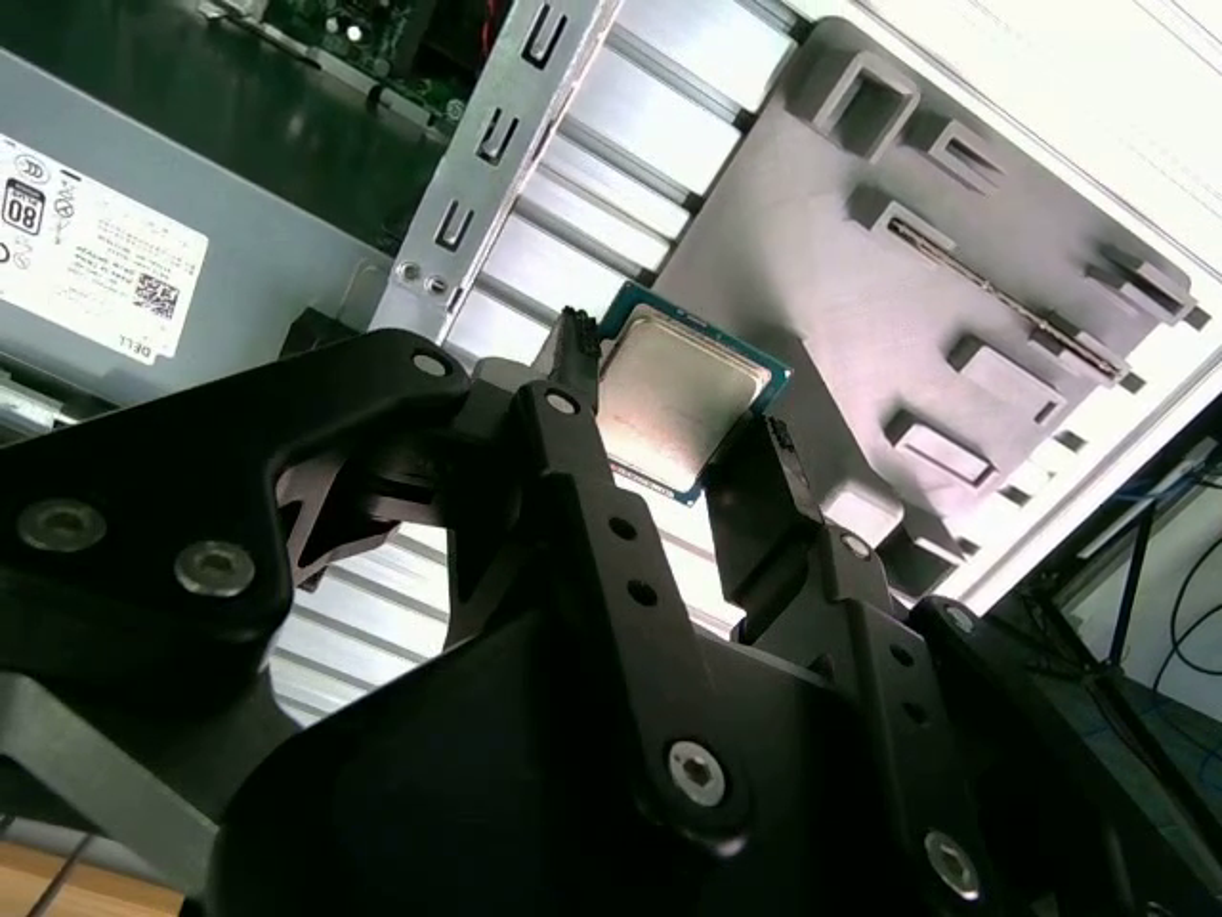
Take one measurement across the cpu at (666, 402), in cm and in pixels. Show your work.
Real span ≈ 3.3 cm
Opposite edges: (628, 473), (709, 326)
Span in pixels = sqrt((709 - 628)^2 + (473 - 326)^2) = 168 px
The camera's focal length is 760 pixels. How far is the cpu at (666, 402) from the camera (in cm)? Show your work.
Depth = focal length * real span / span in pixels = 760 * 3.3 / 168 = 14.9 cm
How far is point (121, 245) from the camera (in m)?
0.19
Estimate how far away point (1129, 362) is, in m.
0.37
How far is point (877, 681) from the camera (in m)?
0.09
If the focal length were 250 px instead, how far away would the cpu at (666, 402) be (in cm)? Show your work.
Depth = focal length * real span / span in pixels = 250 * 3.3 / 168 = 4.9 cm
